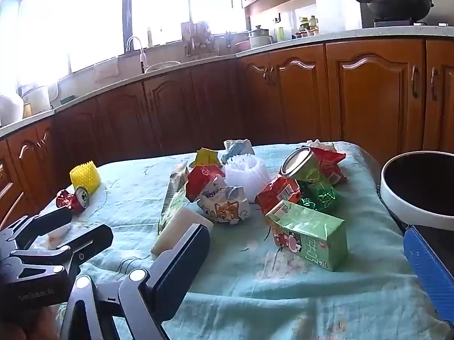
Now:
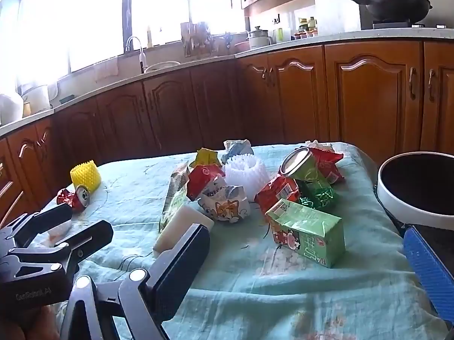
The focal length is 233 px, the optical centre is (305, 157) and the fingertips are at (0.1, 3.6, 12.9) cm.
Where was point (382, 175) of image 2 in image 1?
[385, 175]
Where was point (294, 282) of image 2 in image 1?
[295, 286]
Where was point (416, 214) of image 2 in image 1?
[420, 215]
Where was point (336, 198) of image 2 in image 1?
[338, 199]
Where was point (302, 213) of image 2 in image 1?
[303, 215]
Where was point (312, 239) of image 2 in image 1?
[313, 242]
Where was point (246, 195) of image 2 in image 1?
[246, 196]
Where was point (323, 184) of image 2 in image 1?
[325, 185]
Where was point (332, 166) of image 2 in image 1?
[334, 166]
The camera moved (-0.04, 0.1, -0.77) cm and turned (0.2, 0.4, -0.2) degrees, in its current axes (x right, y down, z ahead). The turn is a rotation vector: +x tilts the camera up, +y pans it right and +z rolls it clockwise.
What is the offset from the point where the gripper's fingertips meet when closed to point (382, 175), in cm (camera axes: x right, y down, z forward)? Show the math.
Same point in image 1: (385, 175)
Lens distortion: small
With the camera's turn undone = (385, 175) rotated by (-0.2, -0.4, 0.2) degrees = (383, 176)
Parallax in x = 383 − 382 = 1 px, too small to triangulate
Estimated depth ≈ 34.4 cm
Right of the camera ≈ 11.8 cm
Down from the camera ≈ 2.8 cm
From the fingertips = (right, down, depth) − fingertips = (11.8, 2.8, 34.4) − (0.1, 3.6, 12.9) = (11.7, -0.8, 21.5) cm
If I closed now, would that point be between the fingertips? no
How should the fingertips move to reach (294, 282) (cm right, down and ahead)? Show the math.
Same point in image 1: (295, 286)
Lens distortion: too large to triangulate
Estimated depth ≈ 20.3 cm
Right of the camera ≈ -1.1 cm
Down from the camera ≈ 12.1 cm
From the fingertips = (right, down, depth) − fingertips = (-1.1, 12.1, 20.3) − (0.1, 3.6, 12.9) = (-1.2, 8.5, 7.4) cm
If I closed now, would that point be between the fingertips? no
